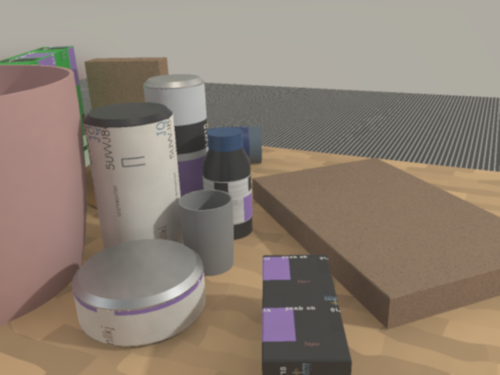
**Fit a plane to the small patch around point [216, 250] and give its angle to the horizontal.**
88°

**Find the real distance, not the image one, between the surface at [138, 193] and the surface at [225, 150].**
8.4 centimetres

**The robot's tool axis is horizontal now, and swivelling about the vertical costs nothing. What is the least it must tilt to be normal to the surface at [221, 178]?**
0°

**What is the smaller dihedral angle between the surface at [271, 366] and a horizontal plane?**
90°

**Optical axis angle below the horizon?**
22°

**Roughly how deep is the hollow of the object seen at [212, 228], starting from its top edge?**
5.3 centimetres

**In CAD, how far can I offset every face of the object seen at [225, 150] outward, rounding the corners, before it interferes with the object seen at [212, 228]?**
2.0 centimetres

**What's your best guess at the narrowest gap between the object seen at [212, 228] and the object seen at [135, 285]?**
1.0 centimetres

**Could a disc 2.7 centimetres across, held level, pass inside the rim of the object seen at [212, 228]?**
yes

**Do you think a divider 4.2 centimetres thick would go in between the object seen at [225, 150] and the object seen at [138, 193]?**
no

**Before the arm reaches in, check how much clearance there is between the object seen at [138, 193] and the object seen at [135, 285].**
0.7 centimetres

